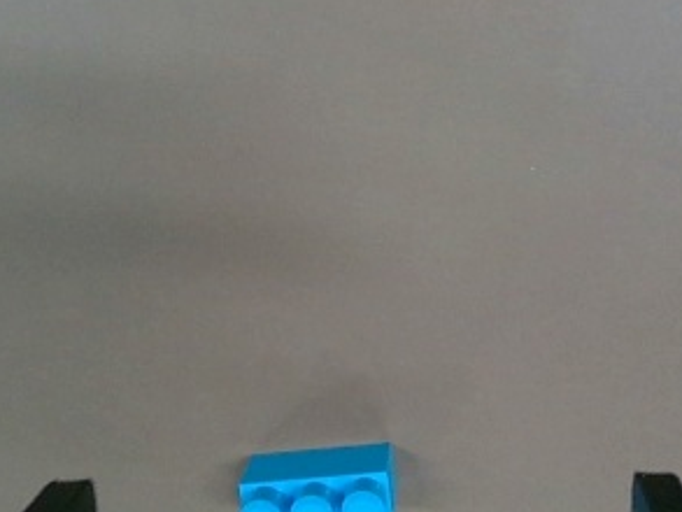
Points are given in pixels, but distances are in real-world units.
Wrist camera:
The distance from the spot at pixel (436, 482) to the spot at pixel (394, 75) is 27.4 cm.
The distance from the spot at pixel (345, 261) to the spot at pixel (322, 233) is 2.3 cm.
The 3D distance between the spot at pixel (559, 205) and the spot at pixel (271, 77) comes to 19.5 cm.
